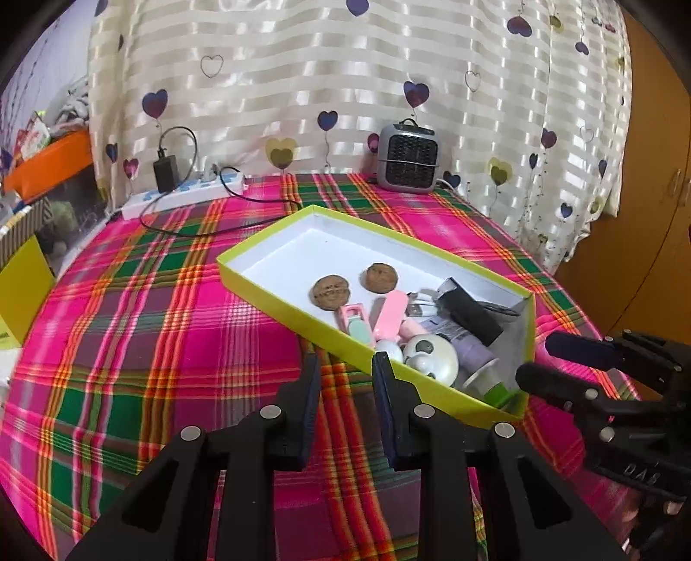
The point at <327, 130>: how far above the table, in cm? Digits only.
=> 10.0
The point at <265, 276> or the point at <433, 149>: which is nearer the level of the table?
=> point at <265, 276>
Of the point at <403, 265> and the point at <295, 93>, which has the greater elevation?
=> point at <295, 93>
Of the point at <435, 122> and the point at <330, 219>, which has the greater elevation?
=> point at <435, 122>
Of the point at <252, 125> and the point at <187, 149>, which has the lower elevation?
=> point at <187, 149>
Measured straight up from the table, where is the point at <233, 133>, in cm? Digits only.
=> 10.6
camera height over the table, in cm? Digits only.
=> 17.0
